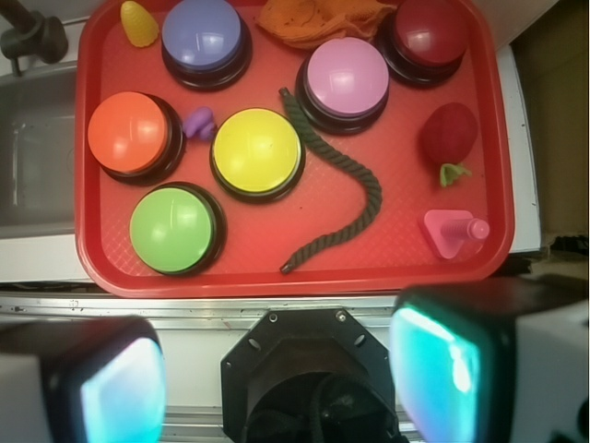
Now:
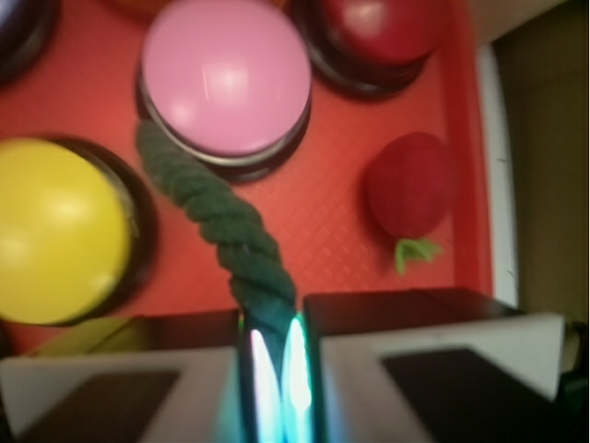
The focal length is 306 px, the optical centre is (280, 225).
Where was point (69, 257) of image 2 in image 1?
[274, 160]
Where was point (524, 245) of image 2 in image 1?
[542, 183]
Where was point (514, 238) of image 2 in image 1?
[535, 179]
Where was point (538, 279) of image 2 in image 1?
[554, 207]
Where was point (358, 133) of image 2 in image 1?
[417, 107]
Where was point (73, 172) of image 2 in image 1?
[277, 122]
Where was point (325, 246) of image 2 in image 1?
[397, 173]
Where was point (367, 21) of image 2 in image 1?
[421, 42]
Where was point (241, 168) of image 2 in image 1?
[350, 123]
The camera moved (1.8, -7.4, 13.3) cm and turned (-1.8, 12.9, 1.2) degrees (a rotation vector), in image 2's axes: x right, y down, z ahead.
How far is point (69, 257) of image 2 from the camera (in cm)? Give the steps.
Match in image 1: (274, 160)
Lens distortion: too large to triangulate
Estimated depth ≈ 11.2 cm
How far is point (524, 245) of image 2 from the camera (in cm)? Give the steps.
Match in image 1: (542, 183)
Lens distortion: too large to triangulate
Estimated depth ≈ 21.4 cm
